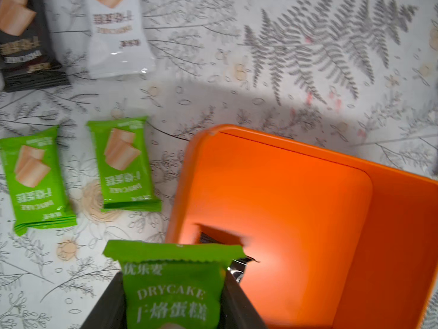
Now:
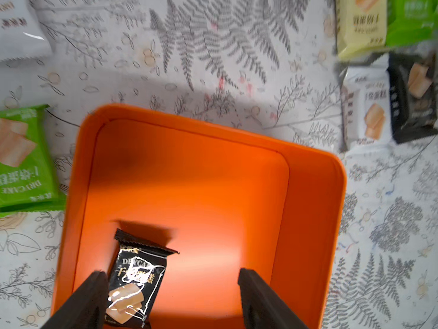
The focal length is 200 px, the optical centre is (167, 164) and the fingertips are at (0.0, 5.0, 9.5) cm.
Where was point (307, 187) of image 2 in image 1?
[397, 211]
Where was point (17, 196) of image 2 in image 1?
[121, 195]
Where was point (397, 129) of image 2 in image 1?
out of view
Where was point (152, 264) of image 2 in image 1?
[233, 269]
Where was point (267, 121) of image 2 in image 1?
[354, 138]
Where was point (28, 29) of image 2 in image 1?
[140, 48]
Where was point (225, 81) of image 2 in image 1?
[314, 97]
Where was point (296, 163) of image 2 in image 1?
[385, 184]
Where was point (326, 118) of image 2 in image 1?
[421, 138]
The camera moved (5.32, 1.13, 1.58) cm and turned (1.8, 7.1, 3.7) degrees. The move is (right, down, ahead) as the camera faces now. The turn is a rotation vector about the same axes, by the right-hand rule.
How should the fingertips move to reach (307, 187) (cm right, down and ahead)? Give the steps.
Same point in image 1: (397, 211)
Lens distortion: small
Corrected for the turn = (397, 211) rotated by (-1.8, -7.1, -3.7) degrees = (350, 199)
Shift in x = 350 - 307 = 43 px
Pixels from centre = 350 - 167 = 183 px
Depth = (focal length × move right - pixels from centre × move ahead) / shift = (200 × 5.32 - 183 × 1.58) / 43 = (1064 - 289.14) / 43 = 774.86 / 43 = 18.0 cm
Right of the camera ≈ 12.6 cm
Down from the camera ≈ 1.9 cm
Offset = (right, down, depth) - fingertips = (12.6, 1.9, 18.0) - (0.0, 5.0, 9.5) = (12.6, -3.1, 8.5) cm
Would closing now pinch that exact spot? no
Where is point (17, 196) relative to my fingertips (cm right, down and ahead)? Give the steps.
Same point in image 1: (121, 195)
Lens distortion: small
Corrected for the turn = (121, 195) rotated by (-1.8, -7.1, -3.7) degrees = (96, 207)
Shift in x = 96 - 17 = 79 px
Pixels from centre = 96 - 167 = -71 px
Depth = (focal length × move right - pixels from centre × move ahead) / shift = (200 × 5.32 - (-71) × 1.58) / 79 = (1064 - (-112.18)) / 79 = 1176.18 / 79 = 14.9 cm
Right of the camera ≈ -11.3 cm
Down from the camera ≈ 2.2 cm
Offset = (right, down, depth) - fingertips = (-11.3, 2.2, 14.9) - (0.0, 5.0, 9.5) = (-11.3, -2.8, 5.4) cm
Would closing now pinch that exact spot? no
